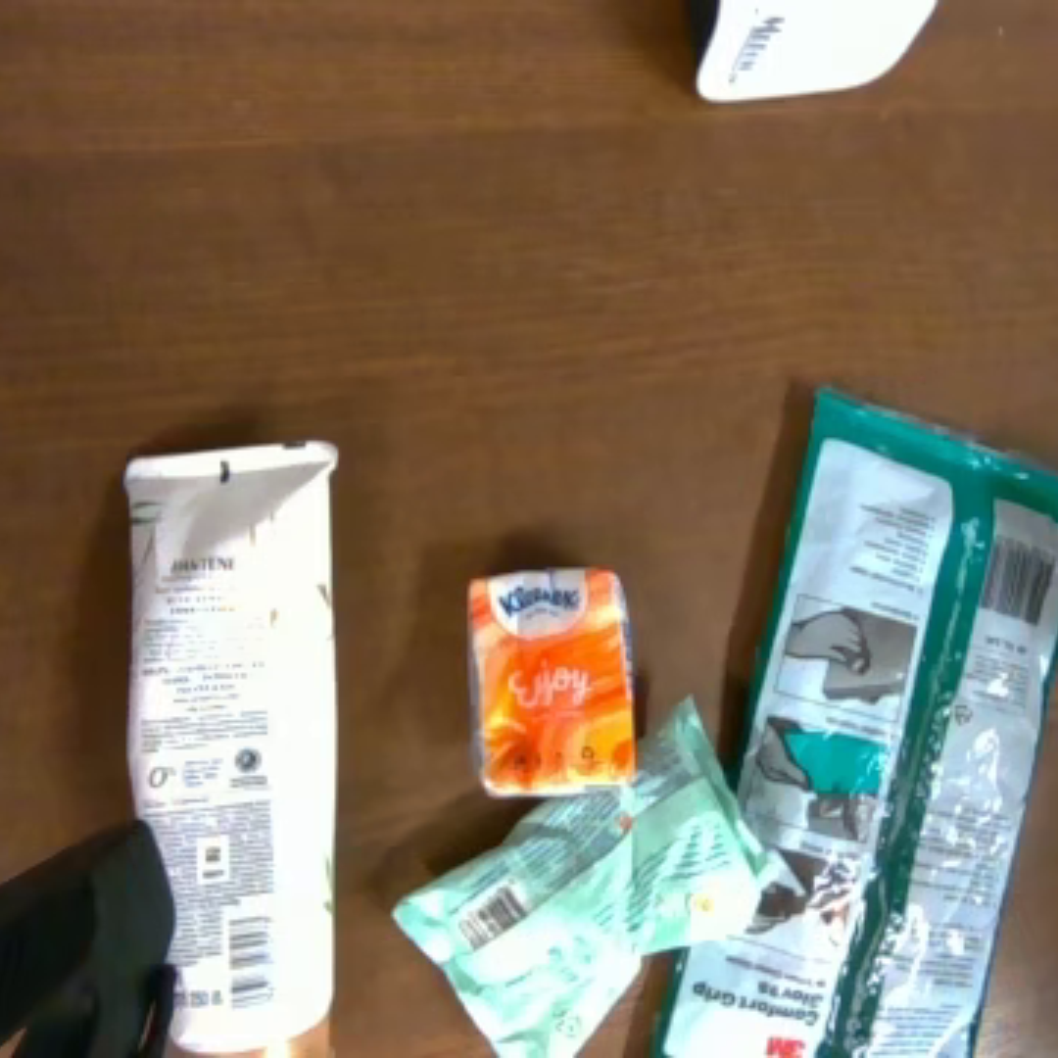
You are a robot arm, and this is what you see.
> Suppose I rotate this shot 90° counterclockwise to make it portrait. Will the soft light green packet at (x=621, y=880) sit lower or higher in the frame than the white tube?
higher
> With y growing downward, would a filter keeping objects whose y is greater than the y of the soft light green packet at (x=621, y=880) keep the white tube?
no
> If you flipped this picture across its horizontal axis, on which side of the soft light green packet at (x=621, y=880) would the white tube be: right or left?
left
